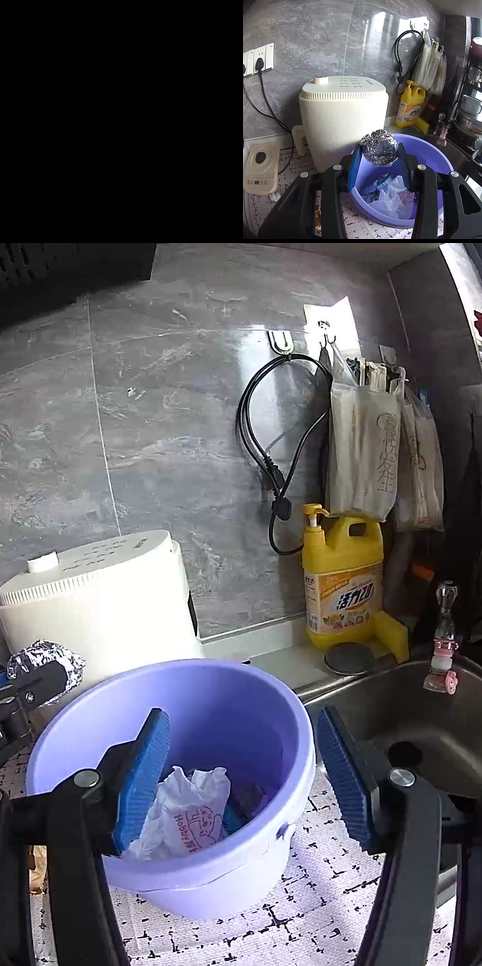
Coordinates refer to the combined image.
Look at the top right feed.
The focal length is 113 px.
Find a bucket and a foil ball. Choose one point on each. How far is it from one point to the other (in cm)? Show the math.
Bucket: pixel (437, 158), depth ~ 20.9 cm
Foil ball: pixel (379, 150), depth ~ 10.9 cm
Gap in the image plane ~ 13.9 cm
Depth gap = 20.9 - 10.9 = 10.0 cm
Distance = sqrt(gap in the image plane**2 + depth gap**2) = sqrt(13.9**2 + 10.0**2) = 17.1 cm
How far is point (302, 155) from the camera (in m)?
0.304
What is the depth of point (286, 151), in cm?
31.8
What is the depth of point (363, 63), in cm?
39.0
